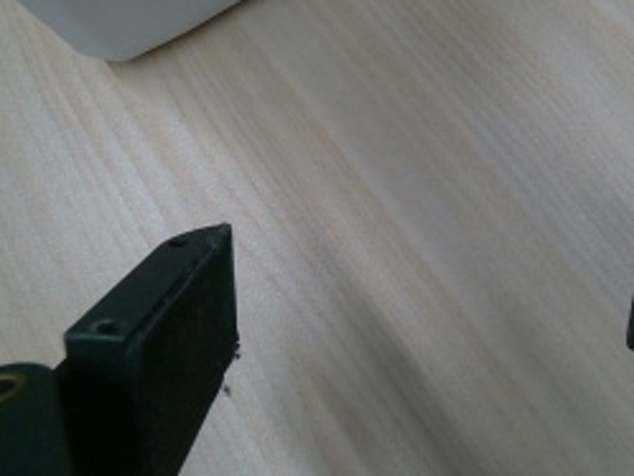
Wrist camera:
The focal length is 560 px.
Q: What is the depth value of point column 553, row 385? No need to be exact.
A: The range from the camera to point column 553, row 385 is 13cm.
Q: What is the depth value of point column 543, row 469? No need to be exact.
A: The range from the camera to point column 543, row 469 is 12cm.
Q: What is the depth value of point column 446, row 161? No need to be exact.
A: The range from the camera to point column 446, row 161 is 14cm.
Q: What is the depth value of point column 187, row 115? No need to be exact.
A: The range from the camera to point column 187, row 115 is 16cm.
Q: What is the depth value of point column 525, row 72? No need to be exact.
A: The range from the camera to point column 525, row 72 is 14cm.
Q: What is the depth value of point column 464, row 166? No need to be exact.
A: The range from the camera to point column 464, row 166 is 14cm.
